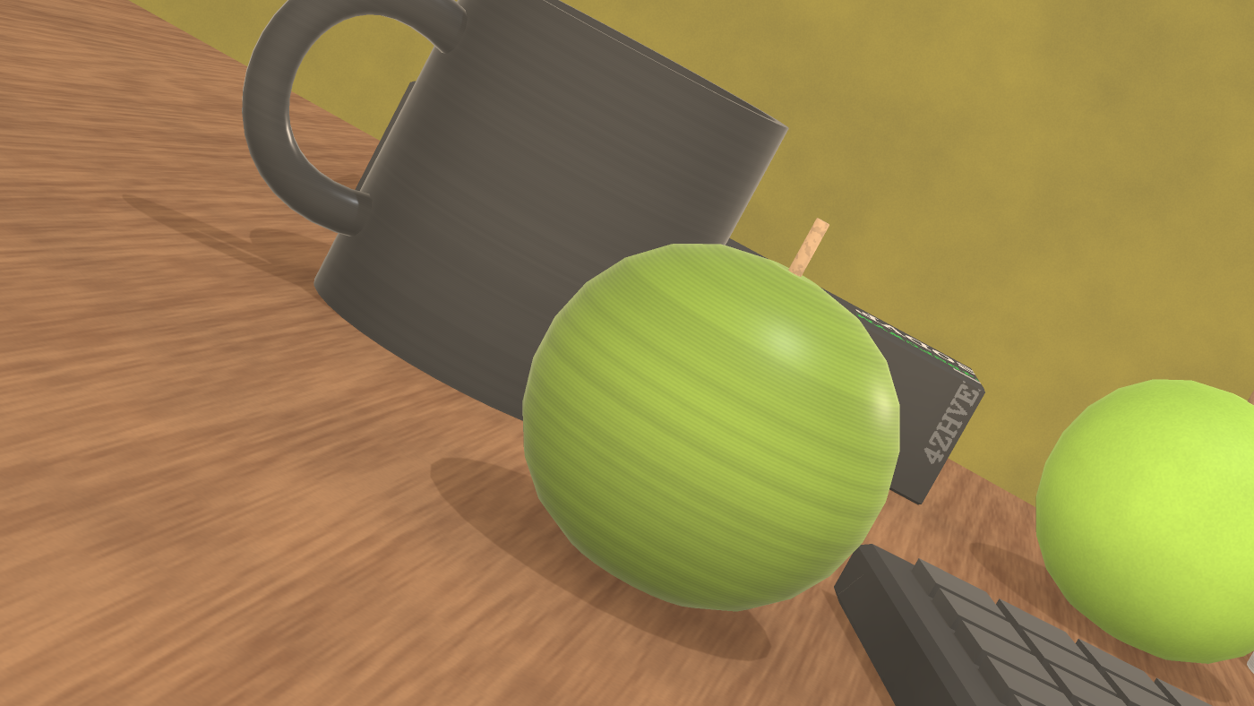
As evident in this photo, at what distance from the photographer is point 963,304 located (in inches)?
39.90

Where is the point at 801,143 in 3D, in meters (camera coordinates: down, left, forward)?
(-0.096, -0.080, 1.021)

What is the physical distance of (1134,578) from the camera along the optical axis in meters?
0.554

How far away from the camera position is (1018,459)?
1.014 meters

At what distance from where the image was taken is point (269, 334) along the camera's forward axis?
42.1cm

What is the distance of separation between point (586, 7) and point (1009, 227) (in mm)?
221

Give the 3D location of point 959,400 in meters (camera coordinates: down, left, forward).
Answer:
(0.013, -0.093, 0.620)

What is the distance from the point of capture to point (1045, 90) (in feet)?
3.281

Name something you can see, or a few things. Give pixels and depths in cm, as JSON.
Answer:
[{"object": "mug", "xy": [504, 176], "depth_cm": 45.3}]

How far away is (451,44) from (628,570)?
0.146 metres

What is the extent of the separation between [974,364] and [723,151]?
0.572m

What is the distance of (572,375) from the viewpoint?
363mm

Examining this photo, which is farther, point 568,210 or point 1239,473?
point 1239,473

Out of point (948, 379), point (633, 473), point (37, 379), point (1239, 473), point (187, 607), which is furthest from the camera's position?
point (948, 379)

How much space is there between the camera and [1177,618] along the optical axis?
0.555m

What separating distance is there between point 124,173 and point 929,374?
0.777 ft

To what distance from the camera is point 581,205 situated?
45.3cm

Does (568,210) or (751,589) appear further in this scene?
(568,210)
